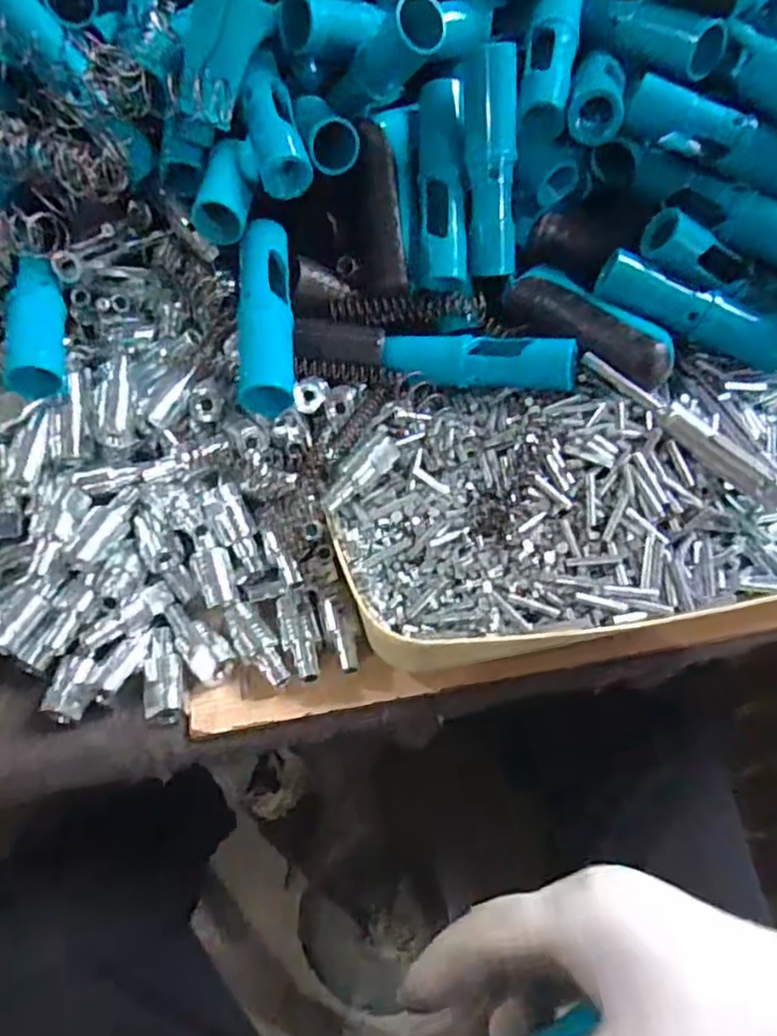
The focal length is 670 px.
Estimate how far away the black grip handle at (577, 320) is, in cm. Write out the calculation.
Opposite edges: (509, 284), (673, 368)
True span ~ 10.9 cm
Span in the image = sqrt((673 - 509)**2 + (368 - 284)**2) = 184 px
Distance from the camera = focal length * true span / span in the image = 670 * 10.9 / 184 = 39.7 cm
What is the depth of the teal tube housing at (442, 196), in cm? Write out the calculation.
Opposite edges: (439, 79), (445, 290)
True span ~ 12.6 cm
Span in the image = sqrt((445 - 439)**2 + (290 - 79)**2) = 211 px
Distance from the camera = focal length * true span / span in the image = 670 * 12.6 / 211 = 40.0 cm
